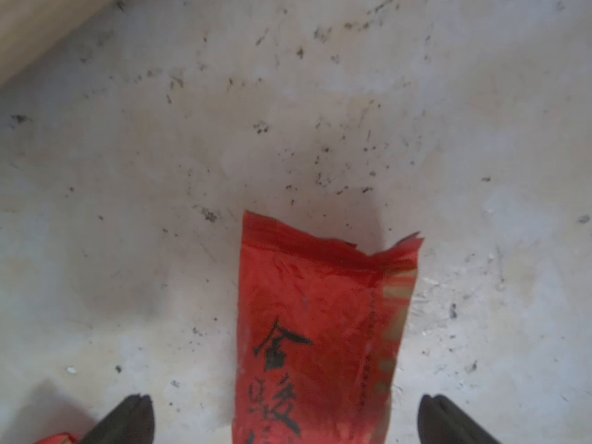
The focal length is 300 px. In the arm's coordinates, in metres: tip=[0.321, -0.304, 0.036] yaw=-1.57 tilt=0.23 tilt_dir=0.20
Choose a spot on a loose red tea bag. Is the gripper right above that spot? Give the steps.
Loose red tea bag: at (321, 343)
Spot straight below the gripper: (277, 404)
Gap right in the image ≈ 0.012 m
Gap up in the image ≈ 0.026 m
Image right, in the arm's axes = (cos(yaw), sin(yaw)) = (cos(-1.57), sin(-1.57)) = (0.001, -1.000)
Image up, in the arm's axes = (-sin(yaw), cos(yaw)) = (1.000, 0.001)
Move = gap right × image right + gap up × image up = 0.012 × (0.001, -1.000) + 0.026 × (1.000, 0.001) = (0.026, -0.012) m
Goal = tip + move = (0.321, -0.304) + (0.026, -0.012) = (0.347, -0.316) m
Length of the move = √(0.026² + (-0.012)²) = 0.029 m
Lined up (within 0.02 m)? 0.029 ≥ 0.02, so no
